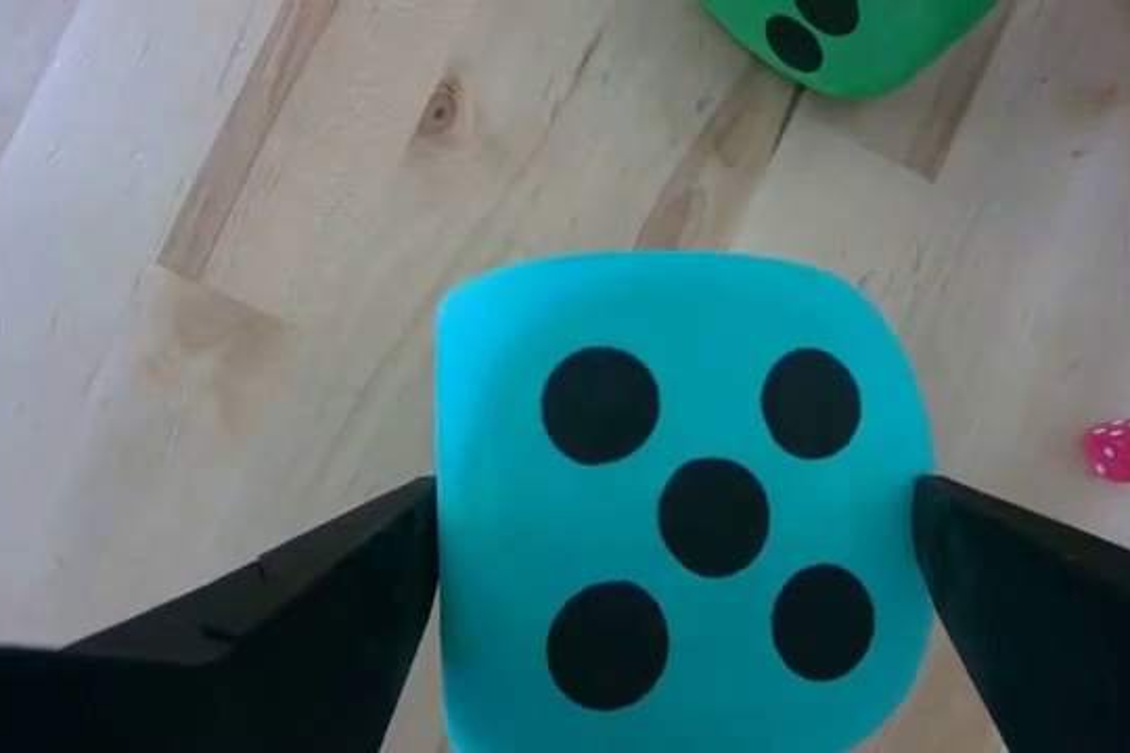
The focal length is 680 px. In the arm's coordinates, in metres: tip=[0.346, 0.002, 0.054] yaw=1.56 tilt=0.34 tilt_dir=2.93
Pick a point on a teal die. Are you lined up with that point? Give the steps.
Teal die: at (679, 503)
Spot straight below the gripper: (683, 500)
Gap right in the image ≈ -0.002 m
Gap up in the image ≈ 0.002 m
Image right, in the arm's axes = (cos(yaw), sin(yaw)) = (cos(1.56), sin(1.56)) = (0.011, 1.000)
Image up, in the arm's axes = (-sin(yaw), cos(yaw)) = (-1.000, 0.011)
Move = gap right * image right + gap up * image up = -0.002 * (0.011, 1.000) + 0.002 * (-1.000, 0.011) = (-0.002, -0.002) m
Goal = tip + move = (0.346, 0.002) + (-0.002, -0.002) = (0.344, 0.000) m
Length of the move = sqrt((-0.002)^2 + (-0.002)^2) = 0.003 m
Lined up (within 0.02 m)? 0.003 < 0.02, so yes
